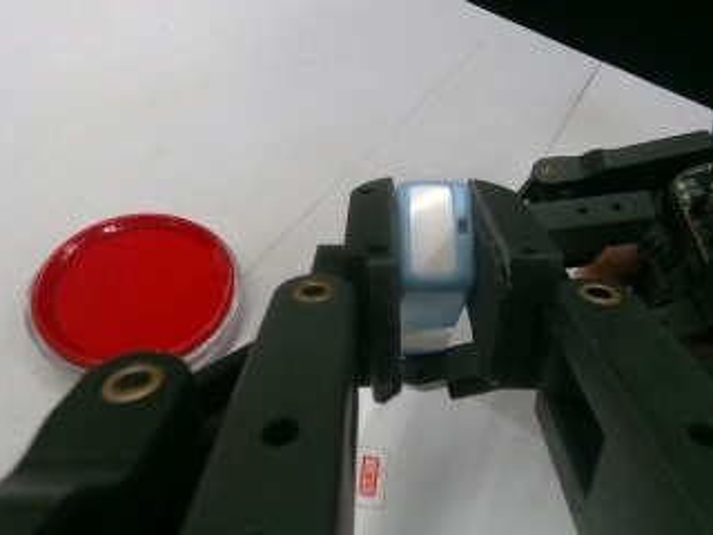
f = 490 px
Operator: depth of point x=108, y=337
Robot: Point x=108, y=337 sits about 0.192 m away.
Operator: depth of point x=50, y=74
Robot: Point x=50, y=74 sits about 0.292 m away.
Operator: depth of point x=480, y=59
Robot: Point x=480, y=59 sits about 0.382 m away.
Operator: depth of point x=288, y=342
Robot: Point x=288, y=342 sits about 0.069 m away.
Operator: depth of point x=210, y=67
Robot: Point x=210, y=67 sits about 0.319 m away.
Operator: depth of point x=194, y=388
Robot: Point x=194, y=388 sits about 0.067 m away.
